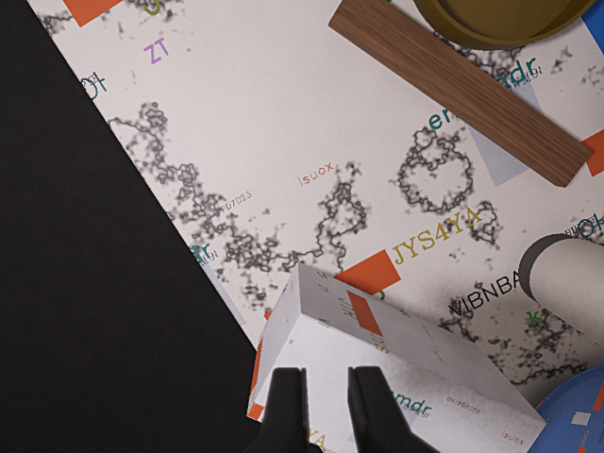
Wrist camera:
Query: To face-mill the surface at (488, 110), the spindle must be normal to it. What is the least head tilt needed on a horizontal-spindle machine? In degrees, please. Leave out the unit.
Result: 90
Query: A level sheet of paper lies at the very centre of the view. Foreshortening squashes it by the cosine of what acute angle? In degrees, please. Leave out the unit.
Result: 12
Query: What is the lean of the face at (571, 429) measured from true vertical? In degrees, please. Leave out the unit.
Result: 90
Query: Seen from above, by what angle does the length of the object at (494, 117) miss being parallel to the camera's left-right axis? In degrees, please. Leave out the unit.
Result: 32
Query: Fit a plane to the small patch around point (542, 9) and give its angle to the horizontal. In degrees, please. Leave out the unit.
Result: 0
